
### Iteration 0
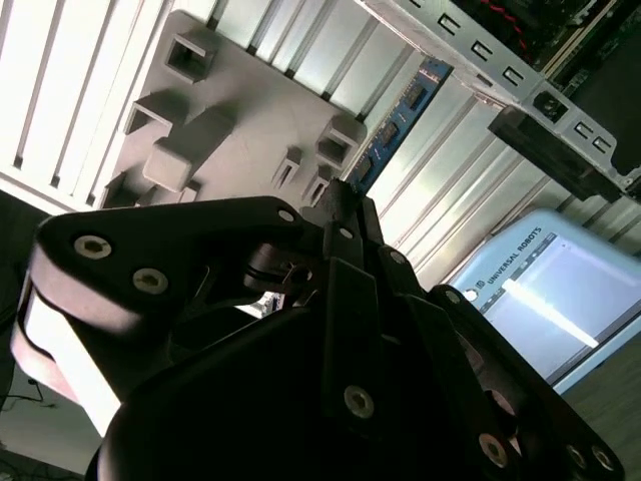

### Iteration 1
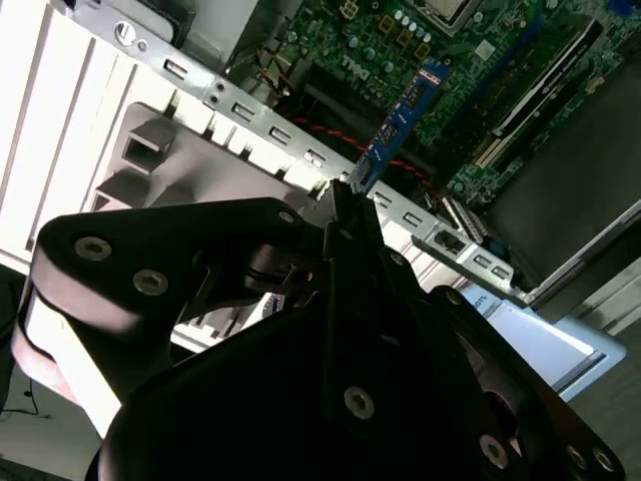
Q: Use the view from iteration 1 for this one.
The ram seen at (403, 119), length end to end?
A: My estimate is 5.6 centimetres.
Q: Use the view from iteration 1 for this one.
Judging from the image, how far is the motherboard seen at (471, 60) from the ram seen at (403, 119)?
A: Straight line: 22.4 centimetres.
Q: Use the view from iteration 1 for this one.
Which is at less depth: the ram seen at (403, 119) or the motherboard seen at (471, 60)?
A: It looks like the ram is nearer.
